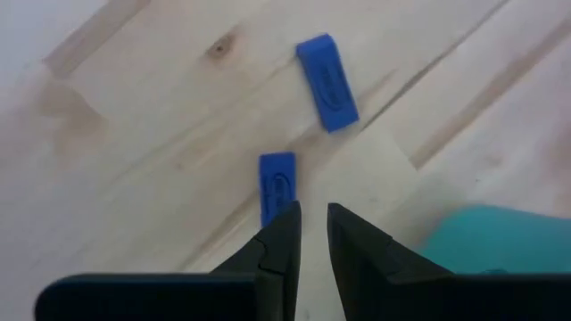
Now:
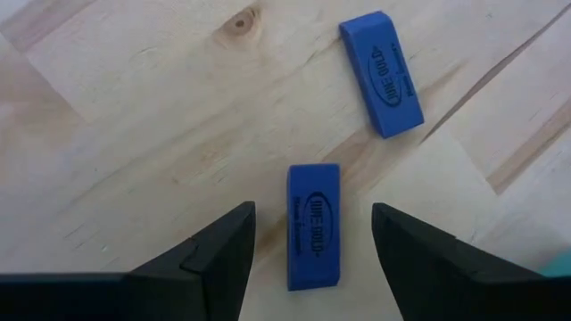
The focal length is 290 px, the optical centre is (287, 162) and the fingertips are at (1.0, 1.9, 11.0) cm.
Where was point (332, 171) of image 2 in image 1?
[290, 158]
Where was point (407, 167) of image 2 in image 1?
[347, 152]
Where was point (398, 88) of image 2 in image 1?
[339, 97]
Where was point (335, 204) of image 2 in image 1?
[292, 181]
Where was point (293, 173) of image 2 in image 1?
[263, 160]
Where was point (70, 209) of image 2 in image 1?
[105, 188]
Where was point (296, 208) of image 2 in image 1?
[265, 184]
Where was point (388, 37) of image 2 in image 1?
[332, 57]
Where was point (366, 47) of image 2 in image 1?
[315, 65]
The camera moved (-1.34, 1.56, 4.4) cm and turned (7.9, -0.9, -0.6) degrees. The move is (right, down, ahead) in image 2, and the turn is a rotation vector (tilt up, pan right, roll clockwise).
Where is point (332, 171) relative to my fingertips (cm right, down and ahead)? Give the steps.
In image 1: (290, 158)
Lens distortion: small
With the camera's turn undone = (290, 158) rotated by (-7.9, 0.9, 0.6) degrees = (294, 198)
Disparity in x = 294 - 332 = -38 px
Pixels from centre = 294 - 287 = 7 px
Depth = (focal length · move right - pixels from centre · move ahead) / disparity = (290 · (-1.34) - 7 · 4.4) / (-38) = (-388.6 - 30.8) / (-38) = -419.4 / (-38) = 11.0 cm
Right of the camera = (x - centre x) · depth / focal length = (332 - 287) · 11.0 / 290 = 1.7 cm
Down from the camera = (y - centre y) · depth / focal length = (171 - 162) · 11.0 / 290 = 0.3 cm
From the fingertips = (right, down, depth) - fingertips = (1.7, 0.3, 11.0) - (1.0, 1.9, 11.0) = (0.7, -1.6, 0.0) cm
Is that point where the fingertips would close? maybe
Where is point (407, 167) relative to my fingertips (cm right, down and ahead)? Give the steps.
In image 1: (347, 152)
Lens distortion: small
With the camera's turn undone = (347, 152) rotated by (-7.9, 0.9, 0.6) degrees = (352, 193)
Disparity in x = 352 - 407 = -55 px
Pixels from centre = 352 - 287 = 65 px
Depth = (focal length · move right - pixels from centre · move ahead) / disparity = (290 · (-1.34) - 65 · 4.4) / (-55) = (-388.6 - 286) / (-55) = -674.6 / (-55) = 12.3 cm
Right of the camera = (x - centre x) · depth / focal length = (407 - 287) · 12.3 / 290 = 5.1 cm
Down from the camera = (y - centre y) · depth / focal length = (167 - 162) · 12.3 / 290 = 0.2 cm
From the fingertips = (right, down, depth) - fingertips = (5.1, 0.2, 12.3) - (1.0, 1.9, 11.0) = (4.1, -1.7, 1.3) cm
Is that point where the fingertips would close? no
